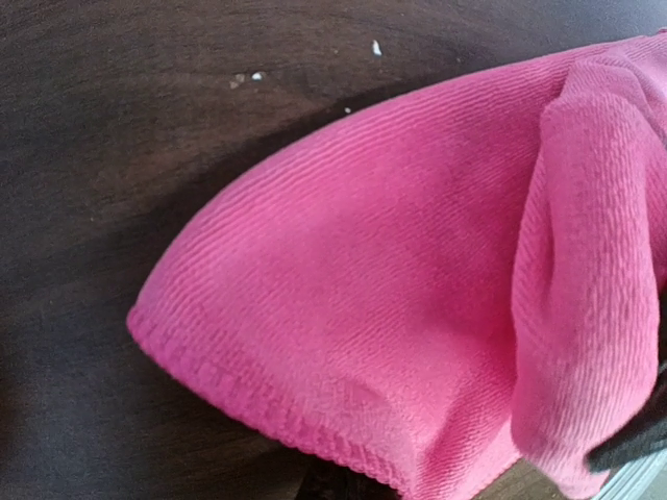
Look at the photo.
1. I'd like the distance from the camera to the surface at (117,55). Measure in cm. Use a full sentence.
The image puts the surface at (117,55) at a depth of 6.3 centimeters.
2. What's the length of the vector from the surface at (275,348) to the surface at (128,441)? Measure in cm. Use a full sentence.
As the crow flies, the surface at (275,348) to the surface at (128,441) is 5.6 centimeters.
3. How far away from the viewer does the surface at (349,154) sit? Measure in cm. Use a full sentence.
The range from the camera to the surface at (349,154) is 7.3 centimeters.
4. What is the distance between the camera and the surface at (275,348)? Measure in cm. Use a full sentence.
As far as I can tell, the surface at (275,348) is 6.5 centimeters from the camera.
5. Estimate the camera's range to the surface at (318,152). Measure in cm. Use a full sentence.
Along the camera's viewing axis, the surface at (318,152) is 7.1 centimeters out.
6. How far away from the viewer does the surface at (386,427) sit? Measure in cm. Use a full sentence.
The distance from the camera to the surface at (386,427) is 7.5 centimeters.
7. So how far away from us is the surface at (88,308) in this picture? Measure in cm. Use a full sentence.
Looking through the camera, the surface at (88,308) is about 6.8 centimeters away.
